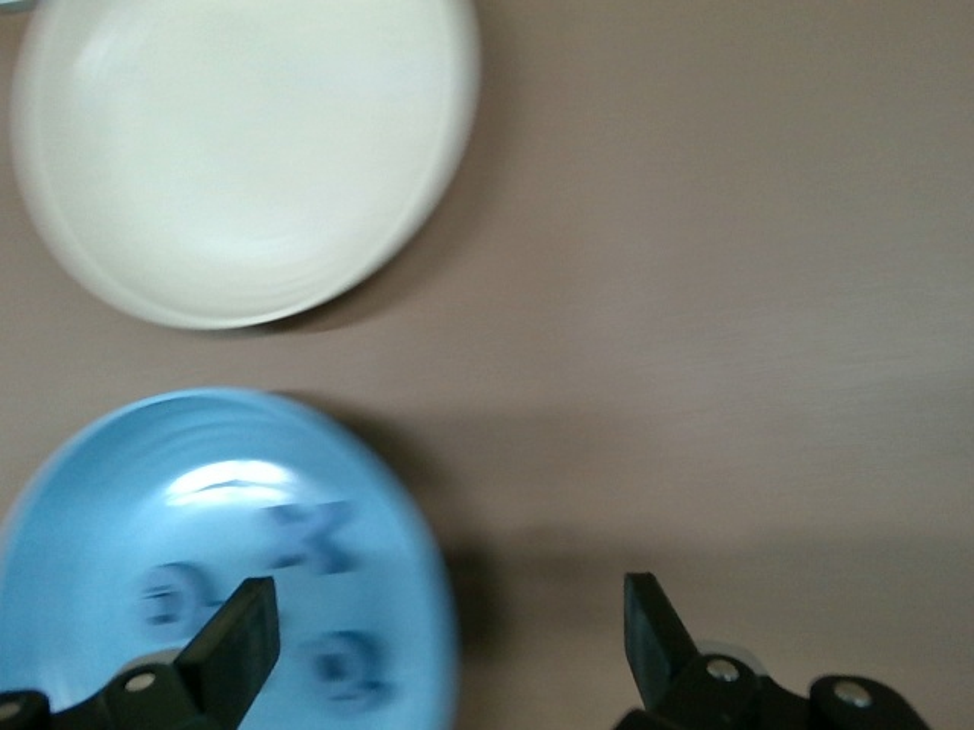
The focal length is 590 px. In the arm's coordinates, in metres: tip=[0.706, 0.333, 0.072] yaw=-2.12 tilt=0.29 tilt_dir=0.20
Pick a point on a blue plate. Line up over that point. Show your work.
Blue plate: pixel (93, 502)
Spot straight below the gripper: (496, 536)
Error right in the image ≈ -0.169 m
Error up in the image ≈ 0.012 m
Image right, in the arm's axes = (cos(yaw), sin(yaw)) = (cos(-2.12), sin(-2.12)) = (-0.522, -0.853)
Image up, in the arm's axes = (-sin(yaw), cos(yaw)) = (0.853, -0.522)
Move = error right × image right + error up × image up = -0.169 × (-0.522, -0.853) + 0.012 × (0.853, -0.522) = (0.098, 0.138) m
Target = tip + move = (0.706, 0.333) + (0.098, 0.138) = (0.804, 0.471) m
Distance to move = √(0.098² + 0.138²) = 0.169 m
Lined up already (within 0.02 m)? 0.169 ≥ 0.02, so no
